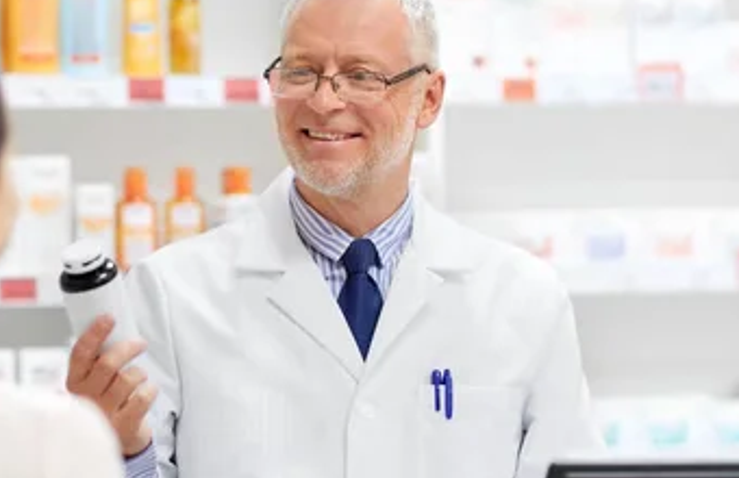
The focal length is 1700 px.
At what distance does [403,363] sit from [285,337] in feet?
0.56

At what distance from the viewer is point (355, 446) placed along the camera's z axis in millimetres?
2339

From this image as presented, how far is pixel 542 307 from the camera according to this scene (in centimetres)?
250

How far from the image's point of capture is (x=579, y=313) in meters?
4.40

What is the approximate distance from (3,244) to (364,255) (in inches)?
47.6

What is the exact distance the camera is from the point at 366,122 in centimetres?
237

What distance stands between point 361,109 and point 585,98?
1.63 metres

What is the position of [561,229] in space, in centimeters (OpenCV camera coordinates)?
(44, -2, 393)

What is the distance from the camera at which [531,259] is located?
2568mm

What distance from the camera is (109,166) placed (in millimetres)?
4051

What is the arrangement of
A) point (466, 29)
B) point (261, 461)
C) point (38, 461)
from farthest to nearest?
point (466, 29), point (261, 461), point (38, 461)

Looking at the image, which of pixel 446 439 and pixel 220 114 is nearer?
pixel 446 439

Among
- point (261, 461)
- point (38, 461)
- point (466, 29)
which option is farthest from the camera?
point (466, 29)

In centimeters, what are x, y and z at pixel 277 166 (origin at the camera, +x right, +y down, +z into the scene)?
(-23, -18, 415)

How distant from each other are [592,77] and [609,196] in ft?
1.79

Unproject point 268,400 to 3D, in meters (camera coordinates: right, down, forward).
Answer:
(-0.14, 0.23, 2.37)

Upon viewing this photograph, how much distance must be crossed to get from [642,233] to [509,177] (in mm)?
471

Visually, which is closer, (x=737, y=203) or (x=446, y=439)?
(x=446, y=439)

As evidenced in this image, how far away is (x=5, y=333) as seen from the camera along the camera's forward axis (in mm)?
4020

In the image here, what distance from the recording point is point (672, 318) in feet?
14.6

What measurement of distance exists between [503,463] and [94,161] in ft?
6.21

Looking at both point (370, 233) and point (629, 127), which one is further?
point (629, 127)

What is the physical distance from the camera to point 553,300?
2516mm
